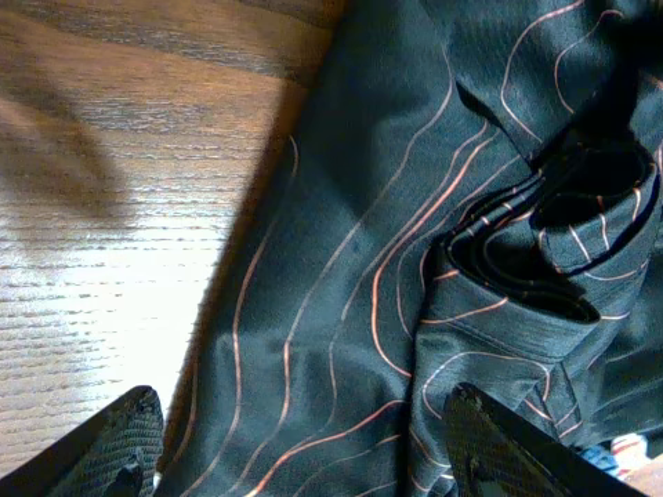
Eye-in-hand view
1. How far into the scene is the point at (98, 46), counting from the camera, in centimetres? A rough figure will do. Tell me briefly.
Depth: 10 centimeters.
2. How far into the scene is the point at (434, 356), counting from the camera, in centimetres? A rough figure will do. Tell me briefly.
Depth: 17 centimeters.
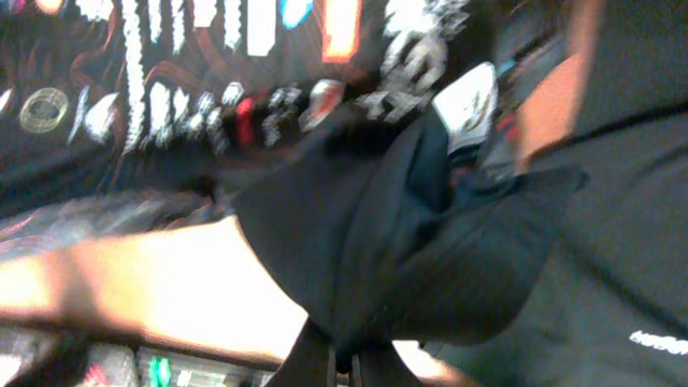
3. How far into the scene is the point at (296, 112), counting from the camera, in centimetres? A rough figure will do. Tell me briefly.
Depth: 33 centimeters.
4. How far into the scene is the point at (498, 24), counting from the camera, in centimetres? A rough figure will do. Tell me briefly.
Depth: 27 centimeters.
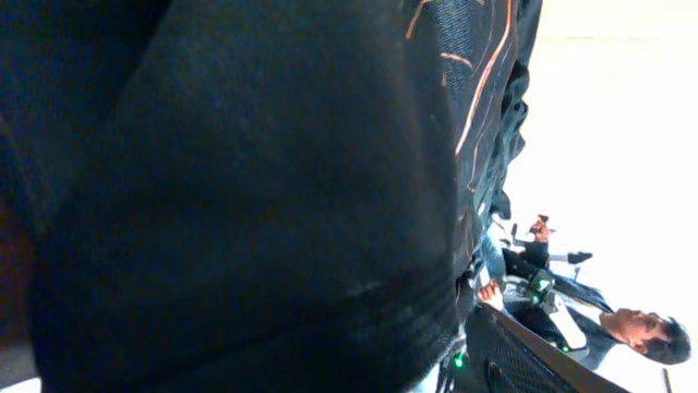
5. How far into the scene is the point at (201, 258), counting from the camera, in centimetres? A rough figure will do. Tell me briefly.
Depth: 7 centimeters.
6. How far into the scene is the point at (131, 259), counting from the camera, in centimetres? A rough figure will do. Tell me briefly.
Depth: 7 centimeters.
